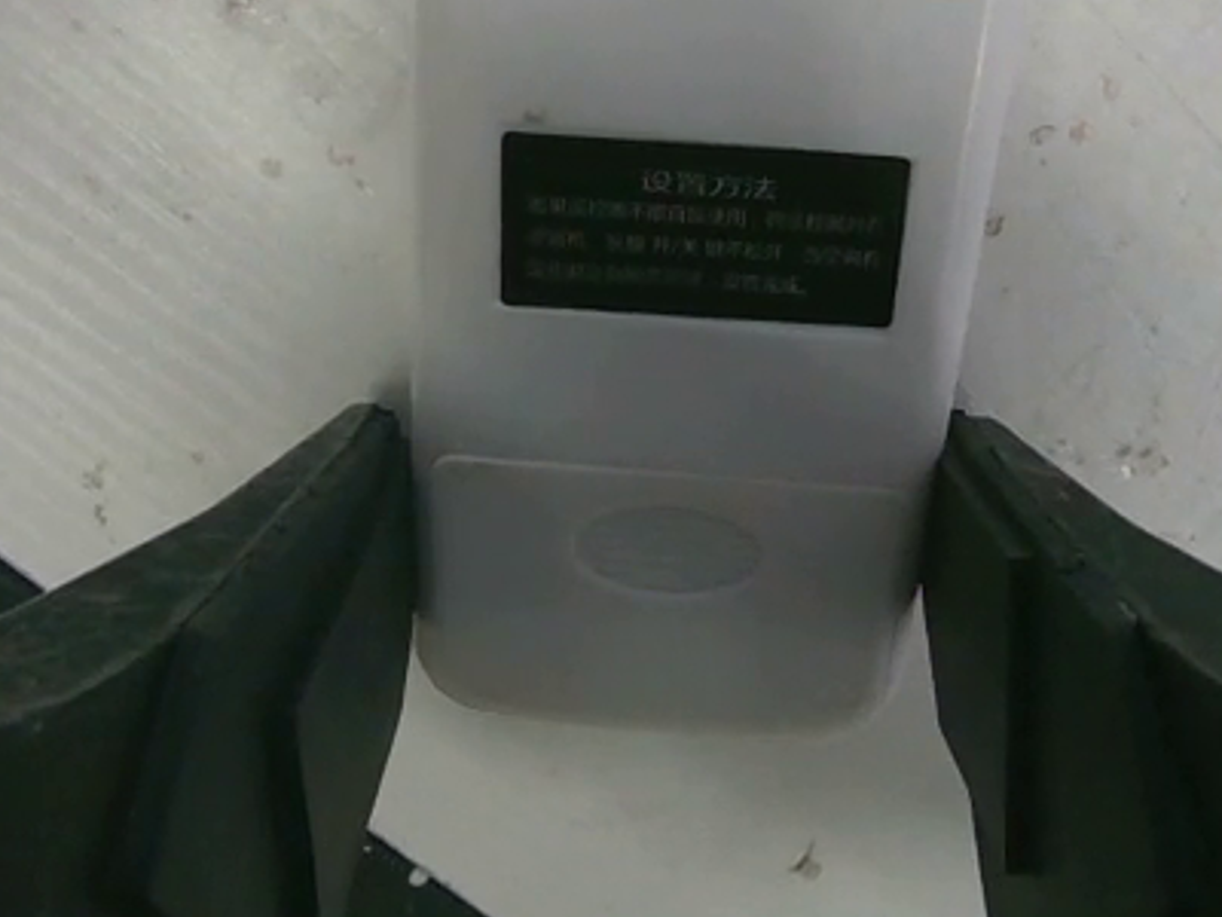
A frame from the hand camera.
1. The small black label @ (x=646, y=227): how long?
It's about 37 millimetres long.
